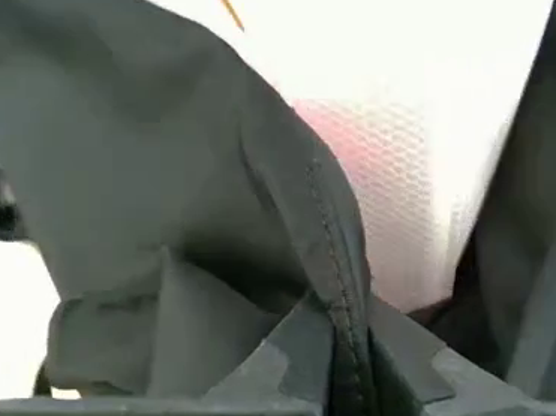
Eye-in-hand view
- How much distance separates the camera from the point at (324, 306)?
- ~9.2 cm
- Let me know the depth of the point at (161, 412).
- ~3.3 cm
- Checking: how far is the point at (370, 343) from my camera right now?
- ~7.7 cm
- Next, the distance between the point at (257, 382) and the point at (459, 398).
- ~2.6 cm
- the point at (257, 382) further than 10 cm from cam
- no
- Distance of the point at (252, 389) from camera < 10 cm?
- yes
